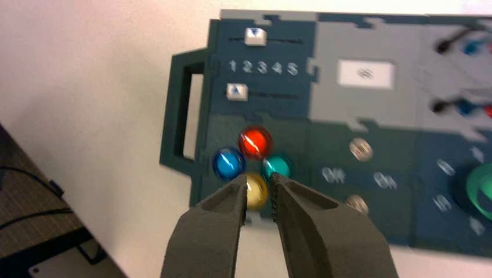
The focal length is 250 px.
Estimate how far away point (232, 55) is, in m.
0.25
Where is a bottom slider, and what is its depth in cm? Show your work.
Position in the image: (237, 91)
Opposite edges: (226, 91), (247, 92)
Size in pixels = √((247 - 226)² + (92 - 91)²) = 21 px
Physical size ≈ 2.0 cm
Depth = focal length · physical size / size in pixels = 250 · 2.0 / 21 = 23.8 cm
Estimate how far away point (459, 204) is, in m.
0.22
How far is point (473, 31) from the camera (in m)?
0.23
